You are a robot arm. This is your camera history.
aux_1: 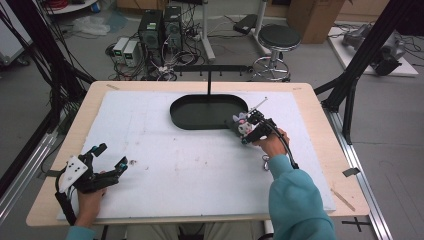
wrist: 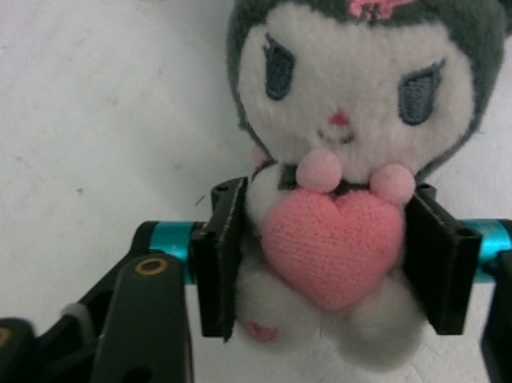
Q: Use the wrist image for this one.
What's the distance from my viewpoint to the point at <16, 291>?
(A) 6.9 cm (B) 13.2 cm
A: B
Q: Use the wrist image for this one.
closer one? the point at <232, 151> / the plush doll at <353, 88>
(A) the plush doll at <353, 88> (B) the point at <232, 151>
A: A
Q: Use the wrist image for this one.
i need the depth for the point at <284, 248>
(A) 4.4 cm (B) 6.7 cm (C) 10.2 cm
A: B
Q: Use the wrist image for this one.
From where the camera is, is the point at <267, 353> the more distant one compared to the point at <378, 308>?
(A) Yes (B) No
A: A
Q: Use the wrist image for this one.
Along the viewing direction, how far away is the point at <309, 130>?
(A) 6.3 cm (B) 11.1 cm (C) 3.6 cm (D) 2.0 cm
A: A
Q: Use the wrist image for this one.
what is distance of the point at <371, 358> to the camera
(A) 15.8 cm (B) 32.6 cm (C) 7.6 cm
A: C
